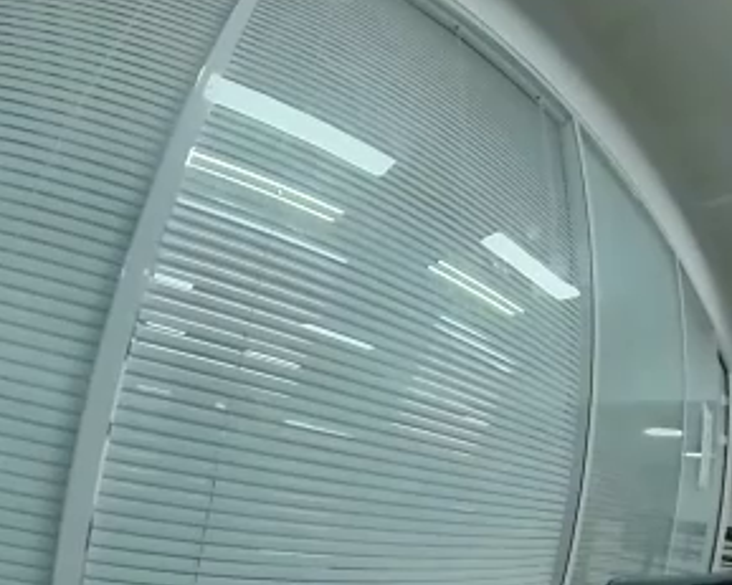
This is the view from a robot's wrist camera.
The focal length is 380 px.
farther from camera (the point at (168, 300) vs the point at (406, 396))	point at (406, 396)
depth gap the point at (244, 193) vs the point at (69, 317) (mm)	201
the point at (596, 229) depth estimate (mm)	1374
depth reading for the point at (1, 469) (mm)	309
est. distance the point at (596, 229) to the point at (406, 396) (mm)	1100
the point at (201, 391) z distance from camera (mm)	490
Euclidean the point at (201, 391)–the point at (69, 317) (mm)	213
